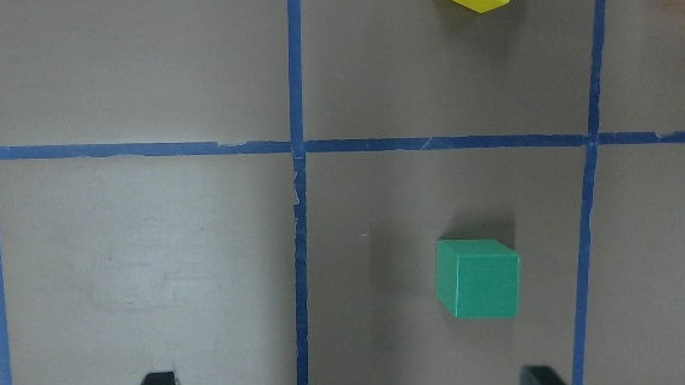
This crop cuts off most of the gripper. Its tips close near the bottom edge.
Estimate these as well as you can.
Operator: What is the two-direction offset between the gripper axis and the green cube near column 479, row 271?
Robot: right: 4.7 inches, down: 1.6 inches
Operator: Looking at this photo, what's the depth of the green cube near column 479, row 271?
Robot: 16.5 inches
